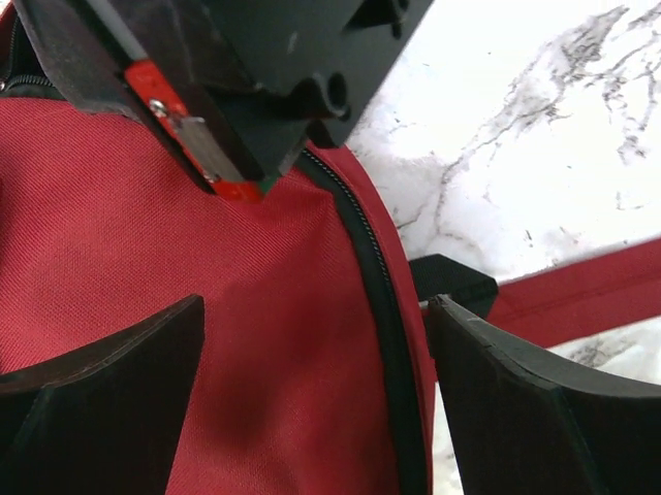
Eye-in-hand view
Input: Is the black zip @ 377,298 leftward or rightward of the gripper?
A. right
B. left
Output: A. right
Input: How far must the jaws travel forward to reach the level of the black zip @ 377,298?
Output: 6 millimetres
